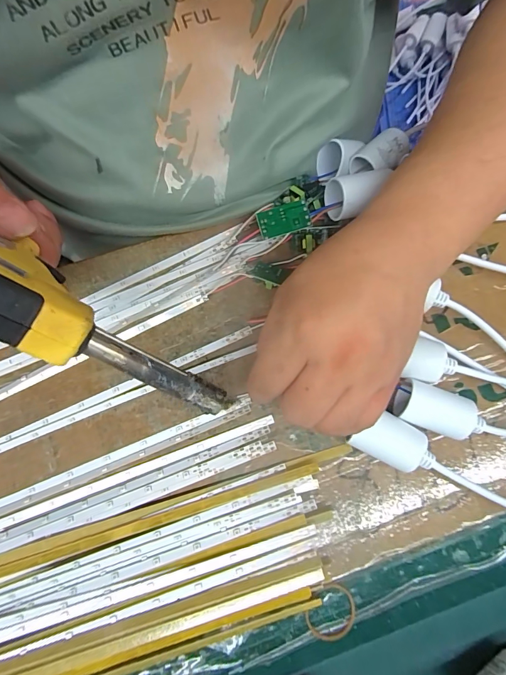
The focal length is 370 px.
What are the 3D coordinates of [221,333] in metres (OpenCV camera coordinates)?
(-0.023, -0.003, 0.265)

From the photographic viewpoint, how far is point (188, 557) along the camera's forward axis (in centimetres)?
22.1

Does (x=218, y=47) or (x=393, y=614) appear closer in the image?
(x=218, y=47)

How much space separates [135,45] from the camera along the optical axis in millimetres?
200

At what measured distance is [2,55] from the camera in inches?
7.30

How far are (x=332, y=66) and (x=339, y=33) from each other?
17mm

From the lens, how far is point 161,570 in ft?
0.717

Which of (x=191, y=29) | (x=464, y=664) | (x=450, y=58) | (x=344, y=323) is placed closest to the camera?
(x=344, y=323)

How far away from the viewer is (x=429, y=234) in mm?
191

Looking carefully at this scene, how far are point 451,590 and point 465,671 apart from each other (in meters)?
0.044

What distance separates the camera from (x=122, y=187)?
0.243m

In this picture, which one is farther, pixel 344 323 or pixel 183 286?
pixel 183 286

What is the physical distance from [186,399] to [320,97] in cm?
19.9

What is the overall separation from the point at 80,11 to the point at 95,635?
327 mm

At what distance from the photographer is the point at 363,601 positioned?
23.1 centimetres

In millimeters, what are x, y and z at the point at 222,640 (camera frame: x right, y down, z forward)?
(-18, 183, 221)

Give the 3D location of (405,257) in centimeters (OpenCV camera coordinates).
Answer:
(7.9, -4.2, 19.0)

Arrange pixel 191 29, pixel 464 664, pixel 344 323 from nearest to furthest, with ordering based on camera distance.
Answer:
1. pixel 344 323
2. pixel 191 29
3. pixel 464 664

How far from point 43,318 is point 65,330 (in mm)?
10

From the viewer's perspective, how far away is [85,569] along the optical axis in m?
0.221

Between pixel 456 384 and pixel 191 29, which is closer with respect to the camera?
pixel 191 29

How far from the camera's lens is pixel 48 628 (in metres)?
0.208

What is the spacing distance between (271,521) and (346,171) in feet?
0.831
